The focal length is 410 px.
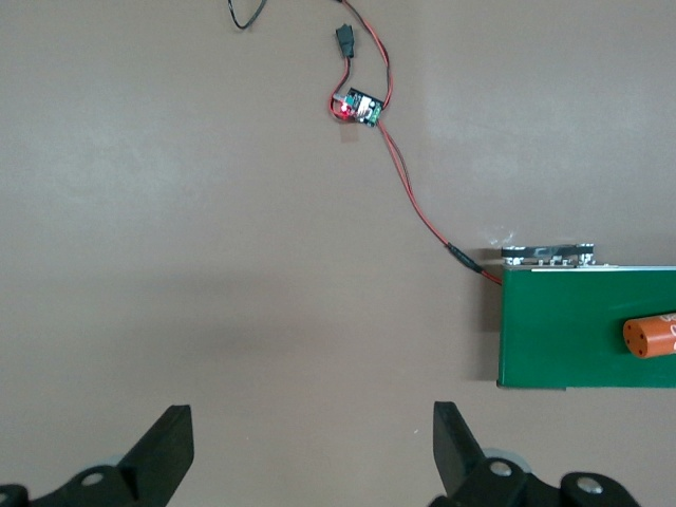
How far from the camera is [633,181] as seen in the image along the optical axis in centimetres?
53.5

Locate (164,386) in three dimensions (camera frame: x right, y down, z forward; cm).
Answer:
(-26.4, 19.1, 60.7)

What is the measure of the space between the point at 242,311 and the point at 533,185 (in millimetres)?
436

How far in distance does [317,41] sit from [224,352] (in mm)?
448

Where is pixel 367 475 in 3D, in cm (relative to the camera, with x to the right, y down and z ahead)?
(3.8, 32.6, 60.9)

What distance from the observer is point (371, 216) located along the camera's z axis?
1.835 feet

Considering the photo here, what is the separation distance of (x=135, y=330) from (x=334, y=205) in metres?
0.345

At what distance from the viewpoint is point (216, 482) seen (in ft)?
2.045

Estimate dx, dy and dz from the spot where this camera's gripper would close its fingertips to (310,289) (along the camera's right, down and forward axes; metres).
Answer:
(-0.034, -0.017, 0.413)

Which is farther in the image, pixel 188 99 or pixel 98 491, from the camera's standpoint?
pixel 188 99

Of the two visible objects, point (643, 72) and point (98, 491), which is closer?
point (98, 491)

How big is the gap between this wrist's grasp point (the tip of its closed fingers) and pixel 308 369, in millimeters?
441

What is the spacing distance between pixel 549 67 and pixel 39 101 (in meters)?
0.688

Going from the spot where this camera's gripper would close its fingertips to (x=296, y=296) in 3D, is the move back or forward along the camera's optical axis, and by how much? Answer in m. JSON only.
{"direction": "forward", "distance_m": 0.415}

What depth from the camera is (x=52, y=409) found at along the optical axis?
2.040 feet

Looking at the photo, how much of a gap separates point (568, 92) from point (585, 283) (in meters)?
0.248

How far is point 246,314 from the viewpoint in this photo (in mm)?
586

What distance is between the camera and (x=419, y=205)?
1.819ft

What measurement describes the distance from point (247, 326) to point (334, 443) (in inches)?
8.50

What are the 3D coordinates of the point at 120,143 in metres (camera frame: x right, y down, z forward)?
(-0.306, -0.160, 0.564)

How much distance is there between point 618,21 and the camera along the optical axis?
51.1cm

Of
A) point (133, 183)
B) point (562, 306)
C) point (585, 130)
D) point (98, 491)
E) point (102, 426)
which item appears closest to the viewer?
point (98, 491)

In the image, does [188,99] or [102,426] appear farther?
[102,426]

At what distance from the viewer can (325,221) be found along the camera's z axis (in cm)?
56.4

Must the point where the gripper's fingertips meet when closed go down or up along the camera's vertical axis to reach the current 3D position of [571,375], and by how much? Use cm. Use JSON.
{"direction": "down", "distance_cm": 8.3}

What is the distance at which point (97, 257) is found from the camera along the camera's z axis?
58.7cm

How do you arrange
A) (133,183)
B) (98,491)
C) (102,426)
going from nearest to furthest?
(98,491)
(133,183)
(102,426)
